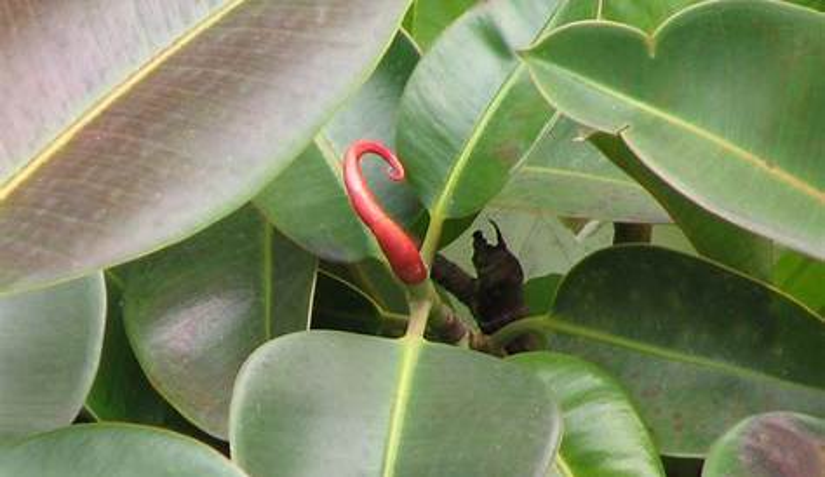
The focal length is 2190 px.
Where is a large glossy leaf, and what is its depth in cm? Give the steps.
Pixel: (213, 310)
Opposite edges: (157, 389), (272, 230)
Size in the image = sqrt((272 - 157)^2 + (389 - 230)^2) = 196 px
True size: about 10.6 cm
Distance = focal length * true size / size in the image = 2190 * 10.6 / 196 = 118.4 cm
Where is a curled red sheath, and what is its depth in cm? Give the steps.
Pixel: (378, 214)
Opposite edges: (354, 143), (411, 282)
Size in the image = sqrt((411 - 354)^2 + (282 - 143)^2) = 150 px
True size: about 7.7 cm
Distance = focal length * true size / size in the image = 2190 * 7.7 / 150 = 112.4 cm
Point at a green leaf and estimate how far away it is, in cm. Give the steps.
Pixel: (328, 176)
Opposite edges: (307, 248), (409, 40)
Size in the image = sqrt((409 - 307)^2 + (248 - 40)^2) = 232 px
True size: about 12.6 cm
Distance = focal length * true size / size in the image = 2190 * 12.6 / 232 = 118.9 cm
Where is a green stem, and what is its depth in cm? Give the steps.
Pixel: (521, 329)
Opposite edges: (489, 340), (547, 322)
Size in the image = sqrt((547 - 489)^2 + (340 - 322)^2) = 61 px
True size: about 3.4 cm
Distance = focal length * true size / size in the image = 2190 * 3.4 / 61 = 122.1 cm
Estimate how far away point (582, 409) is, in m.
1.126
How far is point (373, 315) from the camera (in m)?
1.270
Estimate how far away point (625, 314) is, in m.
1.223
